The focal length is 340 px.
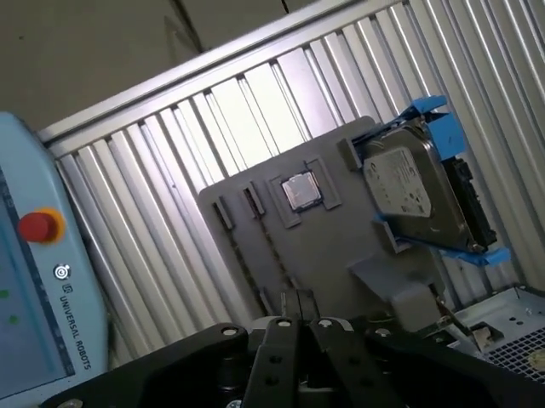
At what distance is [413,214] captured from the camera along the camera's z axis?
0.28m

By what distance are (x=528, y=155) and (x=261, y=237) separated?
31.1 centimetres

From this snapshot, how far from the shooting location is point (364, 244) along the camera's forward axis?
365 millimetres

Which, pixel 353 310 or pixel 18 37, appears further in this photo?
pixel 18 37

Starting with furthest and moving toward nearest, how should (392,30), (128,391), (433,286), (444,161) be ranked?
(392,30), (433,286), (444,161), (128,391)

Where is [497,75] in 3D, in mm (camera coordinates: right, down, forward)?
(247, -146, 366)

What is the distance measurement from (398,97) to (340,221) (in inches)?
5.92

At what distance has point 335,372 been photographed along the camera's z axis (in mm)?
83

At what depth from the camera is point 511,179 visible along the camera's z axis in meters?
0.37

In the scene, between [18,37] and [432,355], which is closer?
[432,355]

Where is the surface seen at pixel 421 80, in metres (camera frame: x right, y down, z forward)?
(0.163, -0.140, 0.365)

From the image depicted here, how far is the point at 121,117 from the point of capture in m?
0.36

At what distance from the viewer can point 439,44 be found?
0.36m

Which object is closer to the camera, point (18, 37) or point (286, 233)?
point (286, 233)

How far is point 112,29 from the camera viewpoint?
3.560 feet

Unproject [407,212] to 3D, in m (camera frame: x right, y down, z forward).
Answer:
(0.117, 0.004, 0.292)

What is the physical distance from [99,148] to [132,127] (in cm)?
4.3

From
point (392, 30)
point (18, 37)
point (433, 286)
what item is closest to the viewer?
point (433, 286)

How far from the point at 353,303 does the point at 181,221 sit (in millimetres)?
209

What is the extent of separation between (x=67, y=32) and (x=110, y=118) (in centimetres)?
99.3

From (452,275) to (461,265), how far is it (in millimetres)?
15

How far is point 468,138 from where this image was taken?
370mm

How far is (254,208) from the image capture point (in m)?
0.35
